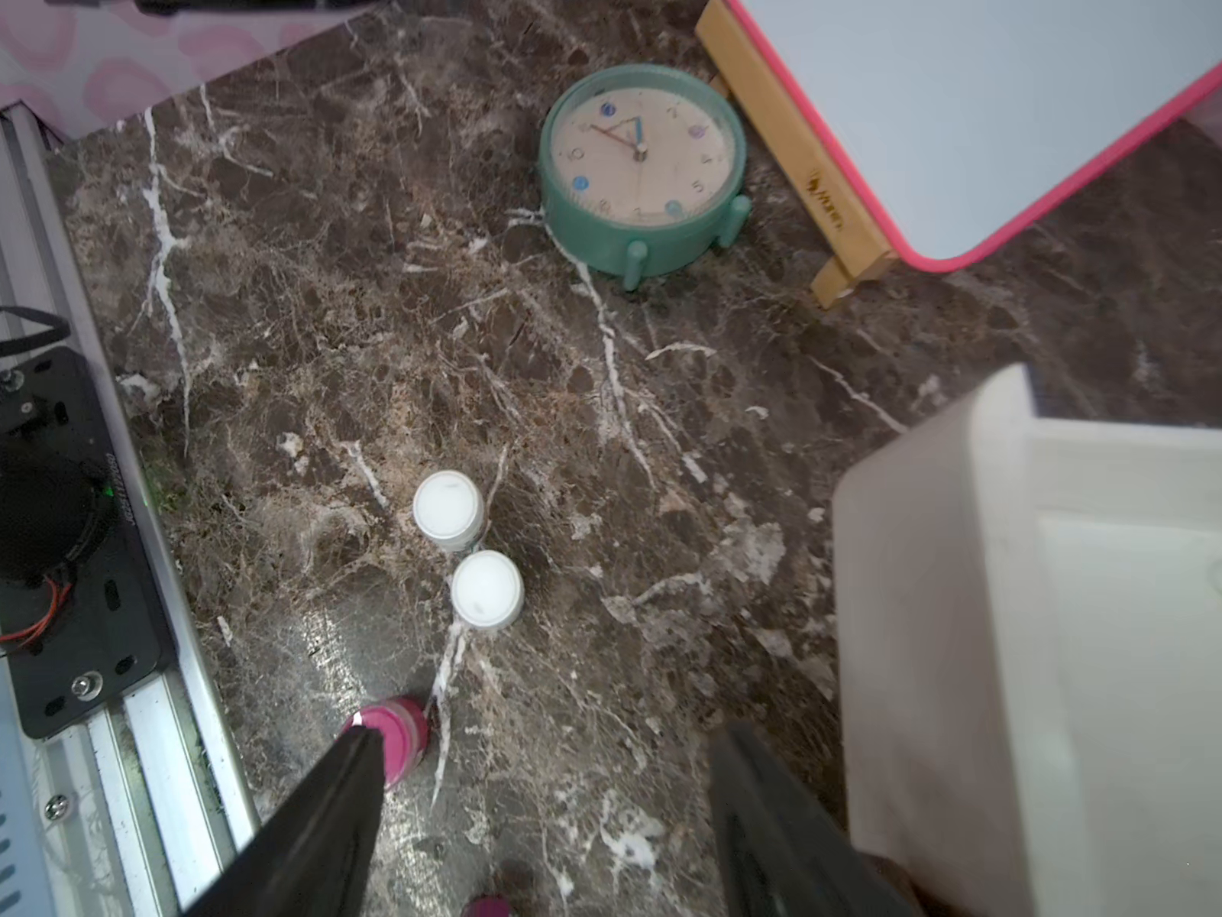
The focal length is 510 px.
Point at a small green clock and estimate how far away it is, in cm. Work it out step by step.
Position in the image: (644, 144)
Endpoints: (544, 214), (740, 122)
Span in the image = √((740 − 544)² + (214 − 122)²) = 217 px
Physical span ≈ 12.9 cm
Depth = focal length × physical span ÷ span in the image = 510 × 12.9 ÷ 217 = 30.3 cm
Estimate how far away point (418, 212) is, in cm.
34.5
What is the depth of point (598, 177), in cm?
31.3
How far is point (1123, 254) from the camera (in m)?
0.323
